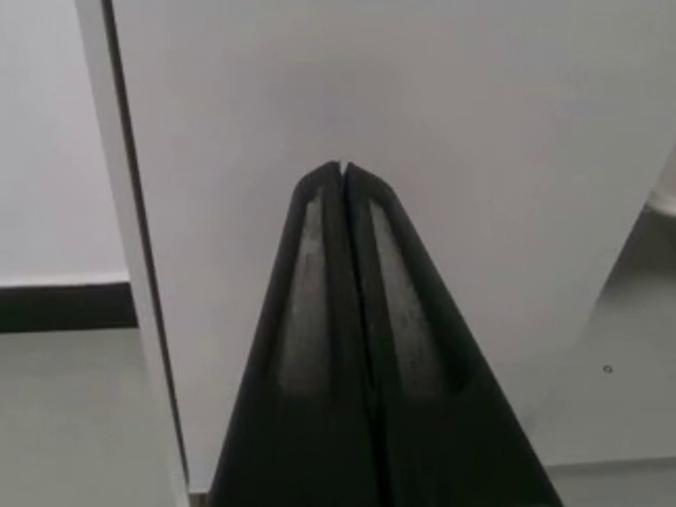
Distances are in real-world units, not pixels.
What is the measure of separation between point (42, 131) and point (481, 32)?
40.6cm

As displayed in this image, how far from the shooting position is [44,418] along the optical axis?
62.2cm

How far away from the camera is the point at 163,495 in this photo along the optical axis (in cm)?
58.8

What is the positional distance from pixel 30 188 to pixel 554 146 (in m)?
0.448

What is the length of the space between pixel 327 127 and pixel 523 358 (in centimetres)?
20.7

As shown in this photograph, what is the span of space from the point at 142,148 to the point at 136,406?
0.449 metres

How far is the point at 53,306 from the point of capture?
0.654 metres

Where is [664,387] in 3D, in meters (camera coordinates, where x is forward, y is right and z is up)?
(0.555, 0.253, -0.104)

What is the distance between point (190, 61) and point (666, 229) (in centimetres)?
56.7

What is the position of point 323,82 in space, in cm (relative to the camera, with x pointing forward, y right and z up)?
(24.1, -0.6, 6.2)

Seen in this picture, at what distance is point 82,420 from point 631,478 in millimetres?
497

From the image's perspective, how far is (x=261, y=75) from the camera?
23.4cm

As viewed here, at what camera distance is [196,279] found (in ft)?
0.992

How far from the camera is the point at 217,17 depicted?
0.709 ft

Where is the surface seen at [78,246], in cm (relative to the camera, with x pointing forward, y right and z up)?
(61.4, -24.1, 0.7)

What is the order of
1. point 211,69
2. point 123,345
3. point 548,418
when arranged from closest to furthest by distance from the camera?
point 211,69, point 548,418, point 123,345

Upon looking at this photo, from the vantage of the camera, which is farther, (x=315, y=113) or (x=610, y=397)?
(x=610, y=397)

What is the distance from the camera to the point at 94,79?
0.731ft

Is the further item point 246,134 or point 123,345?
point 123,345

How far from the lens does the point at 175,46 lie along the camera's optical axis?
220mm

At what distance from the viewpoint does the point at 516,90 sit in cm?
25.9

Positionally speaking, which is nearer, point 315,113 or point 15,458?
point 315,113

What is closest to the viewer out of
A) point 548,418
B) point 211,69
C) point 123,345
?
point 211,69
